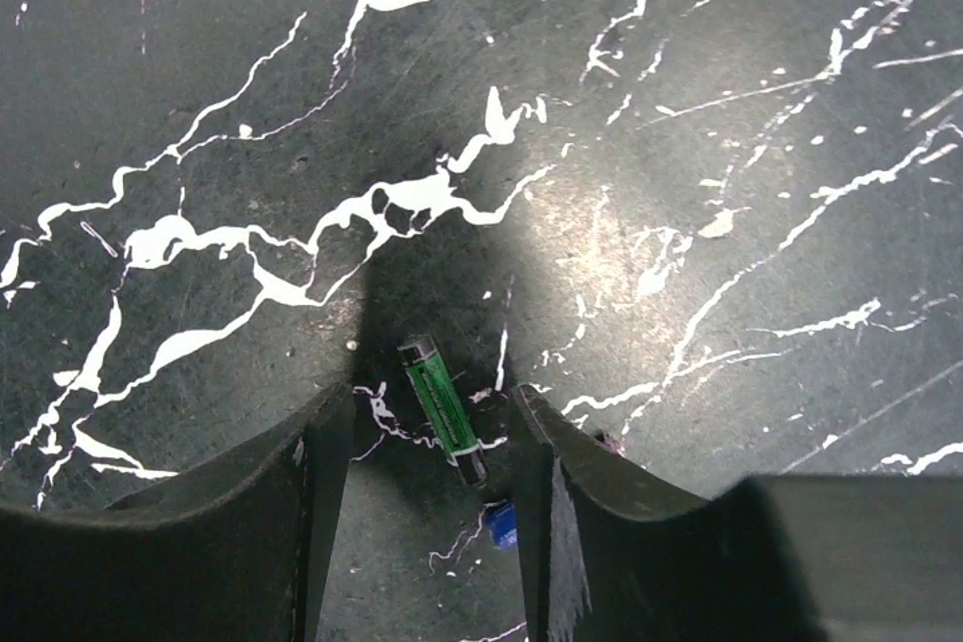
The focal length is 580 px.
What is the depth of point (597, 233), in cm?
15.0
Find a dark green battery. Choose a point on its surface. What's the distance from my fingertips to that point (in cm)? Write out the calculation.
Where the fingertips would meet: pixel (426, 395), depth ≈ 14.9 cm
Dark green battery: pixel (438, 397), depth ≈ 15.4 cm
Forward = object depth − fingertip depth = 15.4 − 14.9 = 0.5 cm
Right of the fingertips ≈ 0.3 cm
Down from the fingertips ≈ 0.1 cm
Distance = √(forward² + right² + down²) = √(0.5² + 0.3² + 0.1²) = 0.6 cm
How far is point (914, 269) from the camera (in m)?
0.150
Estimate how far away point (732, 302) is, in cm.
15.3
